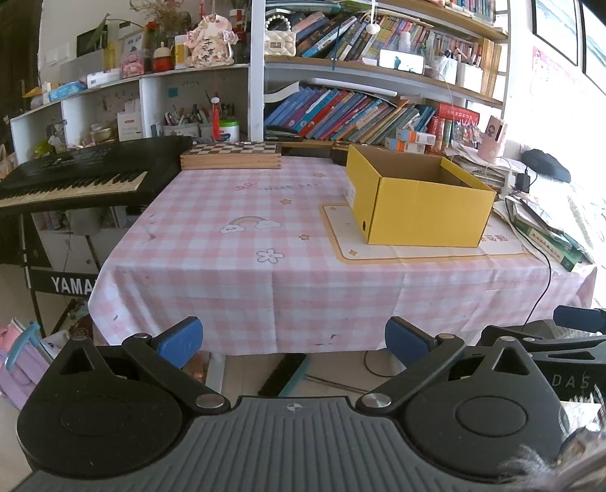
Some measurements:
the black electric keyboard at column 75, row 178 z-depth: 0.681 meters.
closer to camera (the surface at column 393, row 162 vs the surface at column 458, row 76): The surface at column 393, row 162.
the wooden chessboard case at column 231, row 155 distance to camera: 0.733 meters.
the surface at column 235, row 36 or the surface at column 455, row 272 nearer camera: The surface at column 455, row 272.
